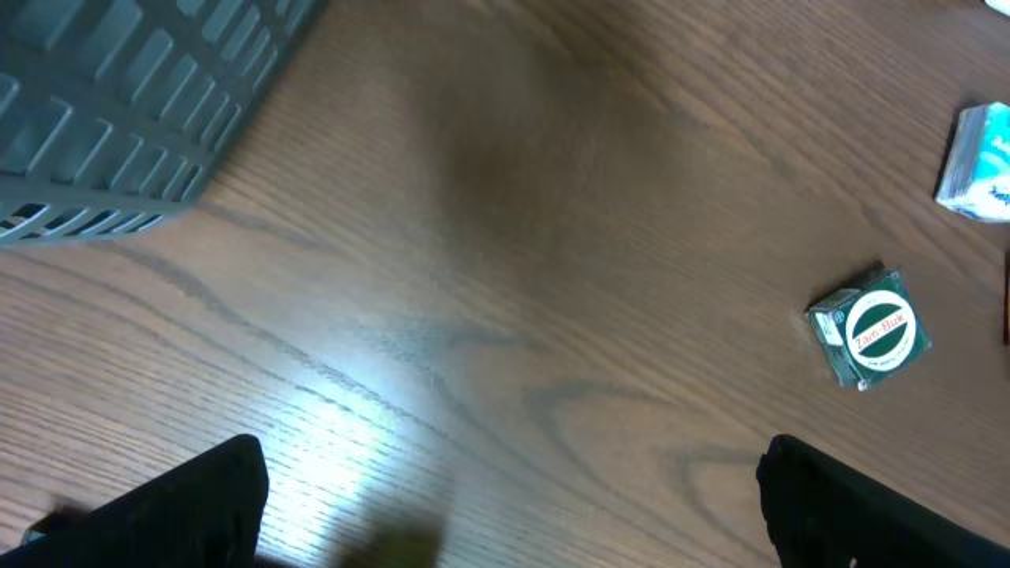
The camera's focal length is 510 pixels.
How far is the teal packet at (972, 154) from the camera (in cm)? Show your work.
Physical size ≈ 8.1 cm
Edges: (972, 108), (972, 218)
Apparent size = 218 - 108 = 110 px
Depth = focal length × physical size / apparent size = 510 × 8.1 / 110 = 37.6 cm
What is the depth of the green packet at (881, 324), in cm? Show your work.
Physical size ≈ 6.7 cm
Edges: (826, 352), (914, 309)
Apparent size = √((914 - 826)² + (352 - 309)²) = 98 px
Depth = focal length × physical size / apparent size = 510 × 6.7 / 98 = 34.9 cm
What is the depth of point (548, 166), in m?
0.339
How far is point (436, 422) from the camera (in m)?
0.332
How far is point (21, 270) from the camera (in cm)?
29.4
